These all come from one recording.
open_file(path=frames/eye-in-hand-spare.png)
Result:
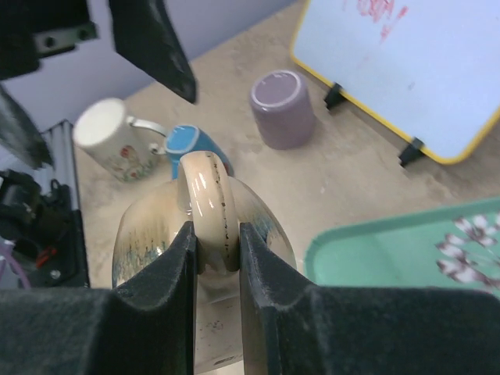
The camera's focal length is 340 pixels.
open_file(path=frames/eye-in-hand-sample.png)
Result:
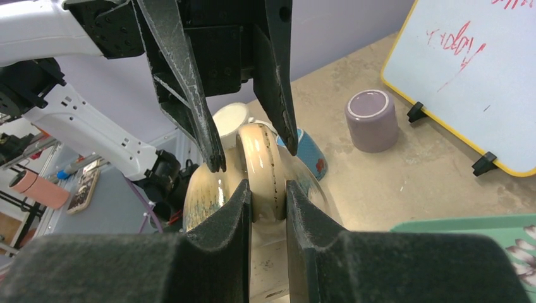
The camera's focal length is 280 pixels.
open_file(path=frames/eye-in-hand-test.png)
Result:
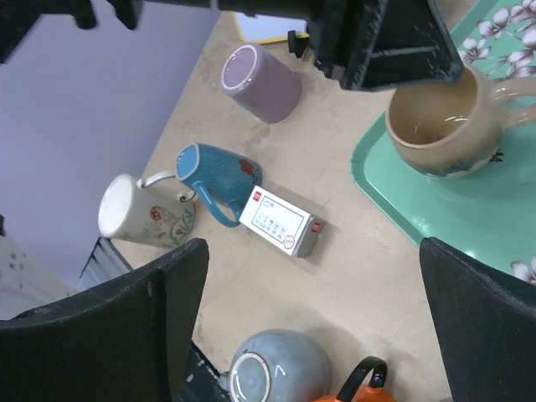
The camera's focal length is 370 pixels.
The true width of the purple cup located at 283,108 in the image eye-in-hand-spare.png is 80 mm.
